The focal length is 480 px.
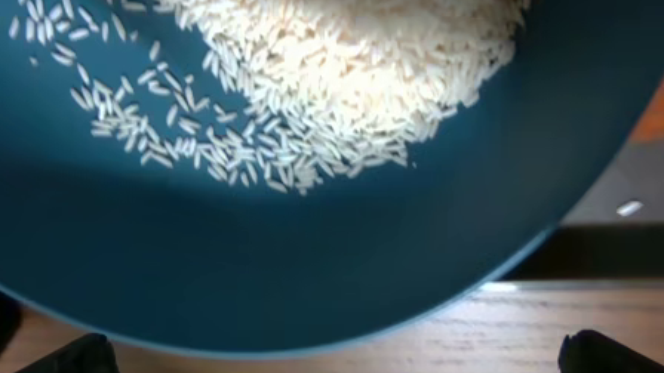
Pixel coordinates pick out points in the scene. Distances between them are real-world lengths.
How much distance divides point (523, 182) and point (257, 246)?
0.276ft

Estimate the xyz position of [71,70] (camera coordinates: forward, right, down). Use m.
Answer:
(0.151, -0.082, -0.037)

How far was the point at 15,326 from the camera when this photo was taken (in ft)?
0.702

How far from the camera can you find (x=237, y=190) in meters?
0.162

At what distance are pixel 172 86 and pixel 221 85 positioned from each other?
16 millimetres

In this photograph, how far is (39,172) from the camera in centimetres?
15.1

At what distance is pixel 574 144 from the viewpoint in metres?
0.103

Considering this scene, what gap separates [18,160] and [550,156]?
152 millimetres

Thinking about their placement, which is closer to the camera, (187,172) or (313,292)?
(313,292)

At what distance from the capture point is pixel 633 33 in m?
0.093

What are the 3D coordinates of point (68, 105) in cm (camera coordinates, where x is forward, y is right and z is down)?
(15.5, -8.5, -2.6)

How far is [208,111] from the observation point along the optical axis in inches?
5.96

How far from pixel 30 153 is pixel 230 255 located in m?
0.071

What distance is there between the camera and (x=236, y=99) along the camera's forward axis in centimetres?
14.8

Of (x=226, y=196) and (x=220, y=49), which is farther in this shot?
(x=226, y=196)

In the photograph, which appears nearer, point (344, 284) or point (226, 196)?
point (344, 284)

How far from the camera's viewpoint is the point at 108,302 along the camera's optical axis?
13.8cm

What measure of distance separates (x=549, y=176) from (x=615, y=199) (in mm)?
57

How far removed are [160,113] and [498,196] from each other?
0.346 ft

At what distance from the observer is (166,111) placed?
153 mm

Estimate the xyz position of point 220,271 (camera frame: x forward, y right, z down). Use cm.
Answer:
(15.1, -3.5, 2.7)
